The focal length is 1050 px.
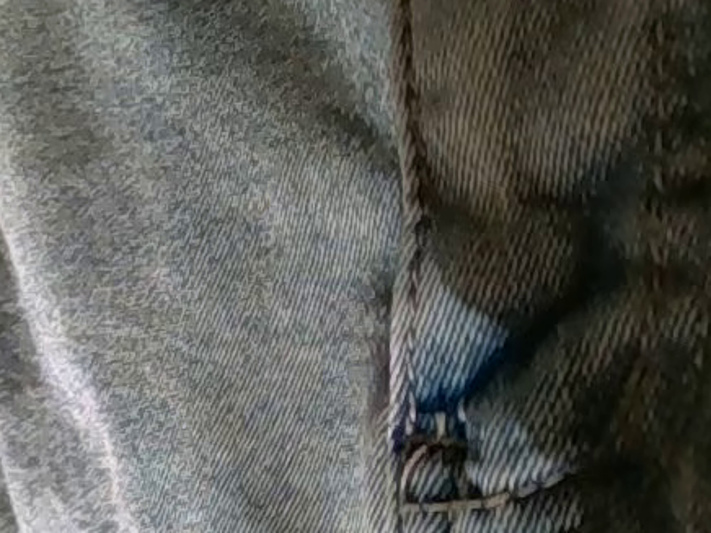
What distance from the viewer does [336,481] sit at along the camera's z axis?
144mm

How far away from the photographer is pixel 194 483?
0.160 m

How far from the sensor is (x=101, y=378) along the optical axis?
0.564 ft

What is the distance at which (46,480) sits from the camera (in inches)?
7.38

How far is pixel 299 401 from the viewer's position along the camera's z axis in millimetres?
149

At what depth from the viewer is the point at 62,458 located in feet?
0.605
